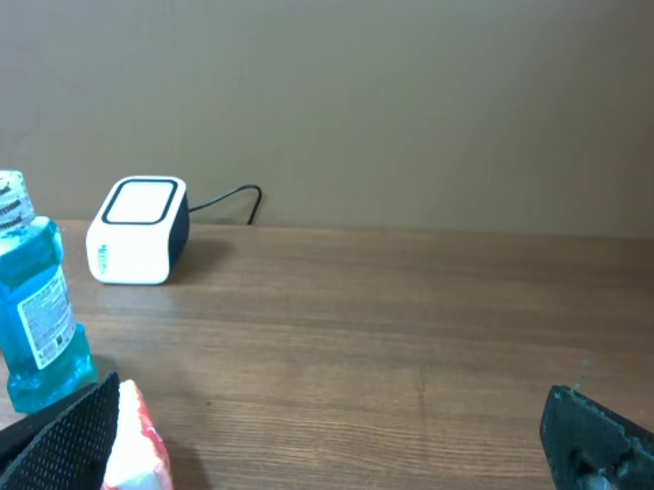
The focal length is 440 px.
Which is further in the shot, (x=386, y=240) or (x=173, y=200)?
(x=386, y=240)

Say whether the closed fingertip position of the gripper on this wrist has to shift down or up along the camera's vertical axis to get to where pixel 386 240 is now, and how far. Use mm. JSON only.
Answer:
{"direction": "up", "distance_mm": 41}

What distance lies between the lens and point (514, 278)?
51.3cm

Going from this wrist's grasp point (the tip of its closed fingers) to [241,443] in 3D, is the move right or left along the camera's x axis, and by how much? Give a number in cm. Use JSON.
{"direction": "left", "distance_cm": 5.9}

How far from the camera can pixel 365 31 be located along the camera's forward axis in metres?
0.53

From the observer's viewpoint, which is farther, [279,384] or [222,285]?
[222,285]

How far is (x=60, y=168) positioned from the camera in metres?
0.63

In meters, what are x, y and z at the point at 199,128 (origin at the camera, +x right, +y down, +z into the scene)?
(-0.170, -0.156, 0.592)

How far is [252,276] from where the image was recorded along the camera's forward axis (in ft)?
1.66

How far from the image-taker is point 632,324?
433mm

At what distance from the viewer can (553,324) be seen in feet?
1.41

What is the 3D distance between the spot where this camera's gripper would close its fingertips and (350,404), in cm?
25.7

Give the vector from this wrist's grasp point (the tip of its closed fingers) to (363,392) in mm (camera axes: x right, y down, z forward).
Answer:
(28, 82, 253)

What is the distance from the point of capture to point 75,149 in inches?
24.13

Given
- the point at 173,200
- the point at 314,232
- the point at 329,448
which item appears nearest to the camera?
the point at 329,448

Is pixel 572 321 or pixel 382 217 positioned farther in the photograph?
pixel 382 217

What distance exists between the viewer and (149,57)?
0.56 m

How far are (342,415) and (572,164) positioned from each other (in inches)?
18.51

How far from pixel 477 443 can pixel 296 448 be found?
12.6 centimetres

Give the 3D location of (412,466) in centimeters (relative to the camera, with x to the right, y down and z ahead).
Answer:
(5.6, 14.5, 28.9)

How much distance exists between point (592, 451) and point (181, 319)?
404 millimetres

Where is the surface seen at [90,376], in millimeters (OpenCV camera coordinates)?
(-190, 106, 354)

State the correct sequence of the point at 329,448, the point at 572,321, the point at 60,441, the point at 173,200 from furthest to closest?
the point at 173,200 > the point at 572,321 > the point at 329,448 > the point at 60,441

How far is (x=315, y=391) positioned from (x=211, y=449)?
8.8 cm

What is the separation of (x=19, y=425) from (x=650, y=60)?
678mm

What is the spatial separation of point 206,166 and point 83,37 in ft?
0.70

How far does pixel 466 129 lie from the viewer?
57.2 cm
